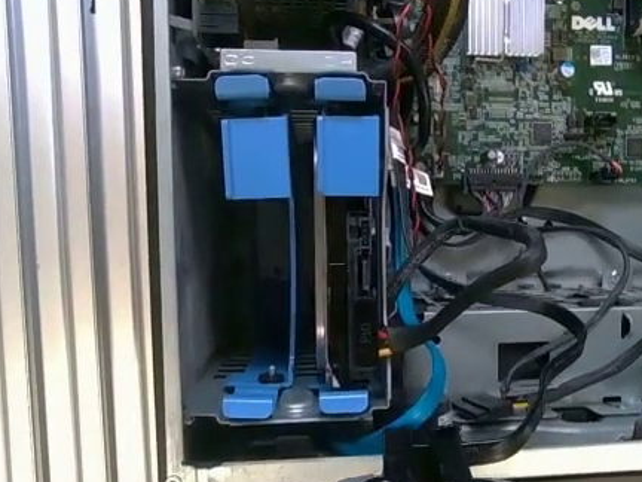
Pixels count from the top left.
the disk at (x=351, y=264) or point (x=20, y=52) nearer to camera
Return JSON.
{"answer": "disk at (x=351, y=264)"}

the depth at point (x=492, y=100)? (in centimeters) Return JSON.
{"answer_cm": 33.2}

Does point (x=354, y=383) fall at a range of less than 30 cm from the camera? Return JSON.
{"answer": true}

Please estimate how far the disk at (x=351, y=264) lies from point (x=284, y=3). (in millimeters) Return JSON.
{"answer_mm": 151}

